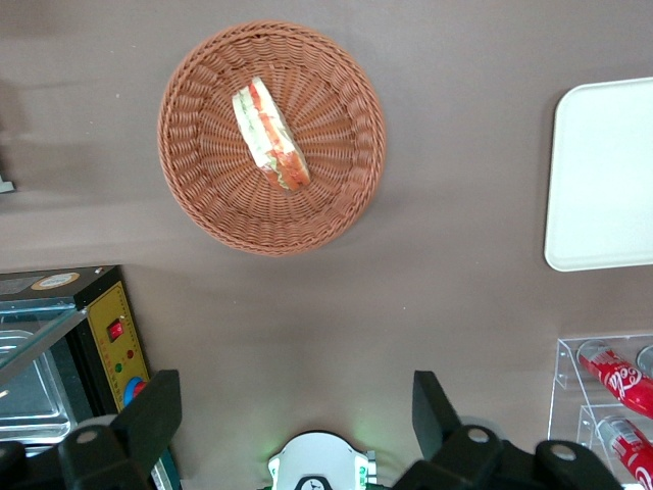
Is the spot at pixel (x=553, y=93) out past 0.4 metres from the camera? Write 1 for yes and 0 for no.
1

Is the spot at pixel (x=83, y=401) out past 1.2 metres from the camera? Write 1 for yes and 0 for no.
0

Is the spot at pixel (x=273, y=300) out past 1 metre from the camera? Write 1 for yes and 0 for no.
0

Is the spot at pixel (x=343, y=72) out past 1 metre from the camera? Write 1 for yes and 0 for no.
0

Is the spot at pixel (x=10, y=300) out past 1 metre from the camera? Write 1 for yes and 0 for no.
0

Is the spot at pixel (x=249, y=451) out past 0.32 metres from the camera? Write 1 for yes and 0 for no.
1

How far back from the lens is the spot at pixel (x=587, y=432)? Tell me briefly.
0.704 metres, roughly.

